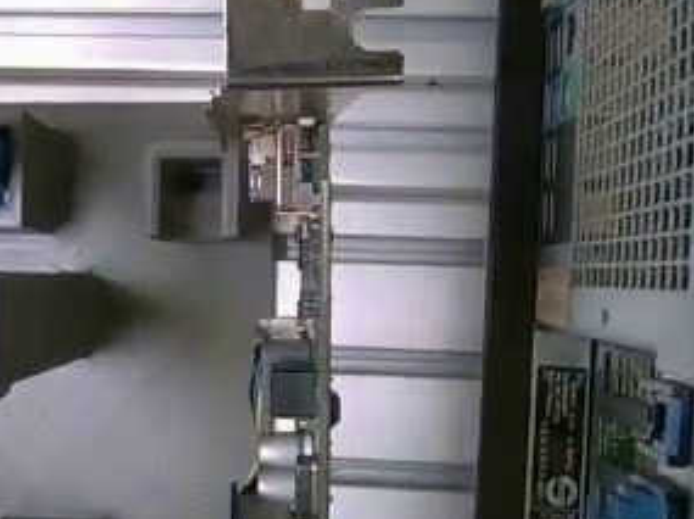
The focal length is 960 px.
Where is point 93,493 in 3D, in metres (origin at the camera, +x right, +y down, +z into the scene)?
(-0.088, 0.081, 0.324)

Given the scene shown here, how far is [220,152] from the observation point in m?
0.295

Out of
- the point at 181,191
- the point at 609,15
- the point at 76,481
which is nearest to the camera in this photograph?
the point at 609,15

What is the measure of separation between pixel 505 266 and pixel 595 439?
61 mm

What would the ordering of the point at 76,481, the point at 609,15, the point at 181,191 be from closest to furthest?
1. the point at 609,15
2. the point at 181,191
3. the point at 76,481

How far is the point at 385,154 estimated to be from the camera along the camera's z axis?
13.28 inches

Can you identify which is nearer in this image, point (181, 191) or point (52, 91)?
point (181, 191)

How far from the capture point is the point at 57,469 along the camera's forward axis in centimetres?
32.3

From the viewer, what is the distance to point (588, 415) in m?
0.310

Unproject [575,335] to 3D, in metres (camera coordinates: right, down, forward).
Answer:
(0.064, 0.021, 0.283)

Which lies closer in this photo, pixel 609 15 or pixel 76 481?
pixel 609 15

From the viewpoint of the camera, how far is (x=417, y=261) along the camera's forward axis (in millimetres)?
337

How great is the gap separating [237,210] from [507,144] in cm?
9.6

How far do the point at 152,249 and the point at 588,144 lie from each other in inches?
5.72

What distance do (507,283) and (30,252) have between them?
0.534ft

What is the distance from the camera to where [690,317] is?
0.653 ft

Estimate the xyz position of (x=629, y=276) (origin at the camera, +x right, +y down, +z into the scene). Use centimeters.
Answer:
(6.6, 0.4, 23.8)

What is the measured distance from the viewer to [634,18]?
0.241 m

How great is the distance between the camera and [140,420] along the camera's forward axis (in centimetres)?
32.6

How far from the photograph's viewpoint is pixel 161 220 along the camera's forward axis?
0.959 feet

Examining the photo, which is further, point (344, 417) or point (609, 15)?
point (344, 417)

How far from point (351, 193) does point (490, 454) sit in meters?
0.098
